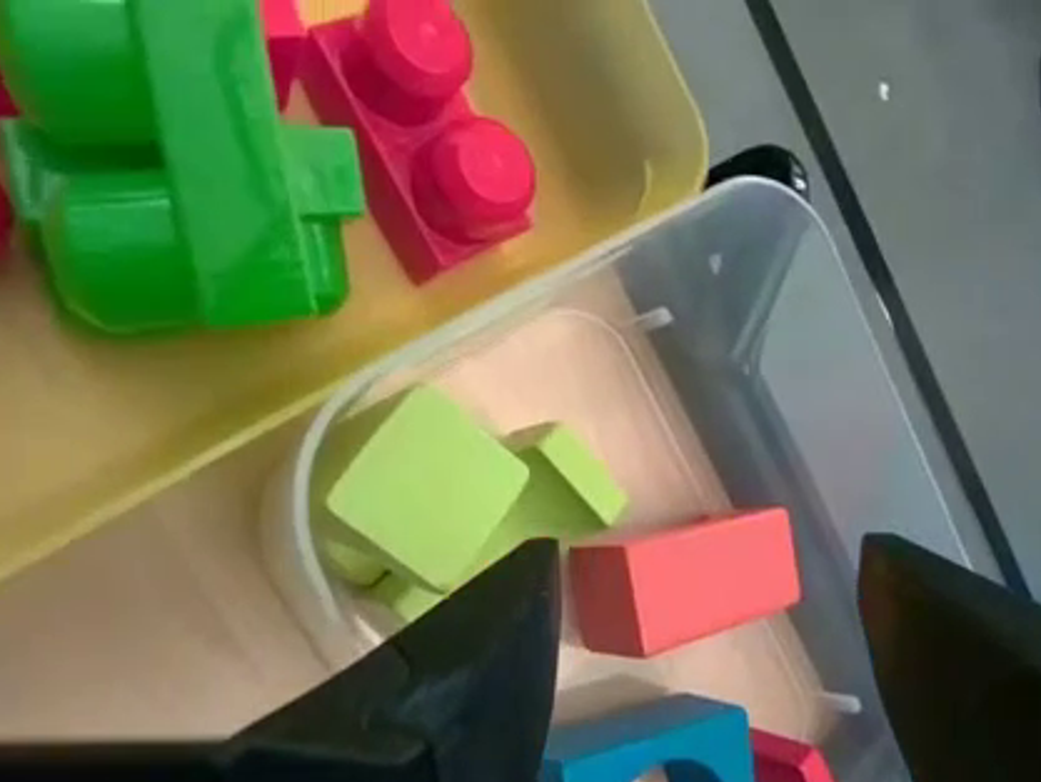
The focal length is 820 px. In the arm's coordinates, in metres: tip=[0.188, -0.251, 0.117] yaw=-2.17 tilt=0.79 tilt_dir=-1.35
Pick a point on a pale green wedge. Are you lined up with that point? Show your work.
Pale green wedge: at (425, 488)
Going straight down, the gripper lands at: (402, 593)
Gap right in the picture: about -0.019 m (as if seen from straight overhead; perspective puts the point's pixel right of the landing spot)
Gap up in the picture: about 0.019 m
Picture right, in the arm's axes = (cos(yaw), sin(yaw)) = (cos(-2.17), sin(-2.17)) = (-0.564, -0.826)
Picture up, in the arm's axes = (-sin(yaw), cos(yaw)) = (0.826, -0.564)
Move = gap right * picture right + gap up * picture up = -0.019 * (-0.564, -0.826) + 0.019 * (0.826, -0.564) = (0.026, 0.005) m
New position = tip + move = (0.188, -0.251) + (0.026, 0.005) = (0.214, -0.246) m
Length of the move = sqrt(0.026^2 + 0.005^2) = 0.026 m
Lined up (within 0.02 m)? 0.026 >= 0.02, so no
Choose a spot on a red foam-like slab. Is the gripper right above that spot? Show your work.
Red foam-like slab: at (682, 580)
Going straight down, the gripper lands at: (402, 593)
Gap right in the picture: about 0.063 m
Gap up in the picture: about 0.004 m
Picture right, in the arm's axes = (cos(yaw), sin(yaw)) = (cos(-2.17), sin(-2.17)) = (-0.564, -0.826)
Picture up, in the arm's axes = (-sin(yaw), cos(yaw)) = (0.826, -0.564)
Move = gap right * picture right + gap up * picture up = 0.063 * (-0.564, -0.826) + 0.004 * (0.826, -0.564) = (-0.032, -0.054) m
New position = tip + move = (0.188, -0.251) + (-0.032, -0.054) = (0.156, -0.305) m
Length of the move = sqrt((-0.032)^2 + (-0.054)^2) = 0.063 m
Lined up (within 0.02 m)? 0.063 >= 0.02, so no
